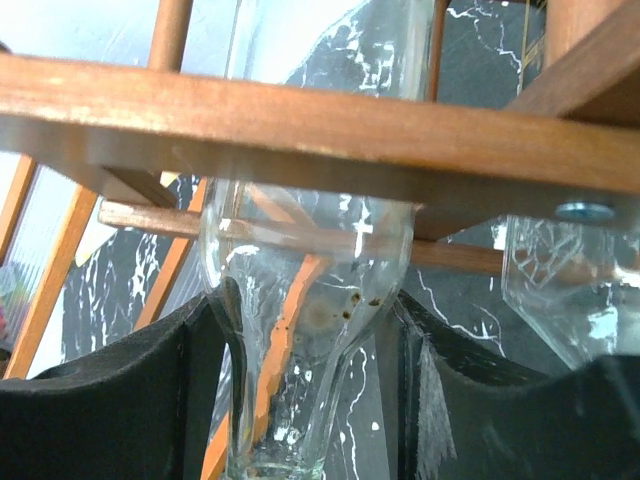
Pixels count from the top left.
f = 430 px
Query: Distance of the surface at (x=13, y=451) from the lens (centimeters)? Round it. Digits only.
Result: 5
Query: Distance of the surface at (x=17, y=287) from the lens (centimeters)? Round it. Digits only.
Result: 27
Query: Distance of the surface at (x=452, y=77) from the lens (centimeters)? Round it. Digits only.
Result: 26
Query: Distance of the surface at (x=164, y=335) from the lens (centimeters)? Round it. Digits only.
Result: 9
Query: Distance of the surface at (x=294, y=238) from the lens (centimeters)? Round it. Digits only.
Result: 10
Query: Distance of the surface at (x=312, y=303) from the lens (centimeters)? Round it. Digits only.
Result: 10
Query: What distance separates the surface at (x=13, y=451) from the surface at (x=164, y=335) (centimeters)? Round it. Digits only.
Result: 4
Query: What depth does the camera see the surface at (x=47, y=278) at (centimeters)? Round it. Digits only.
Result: 22
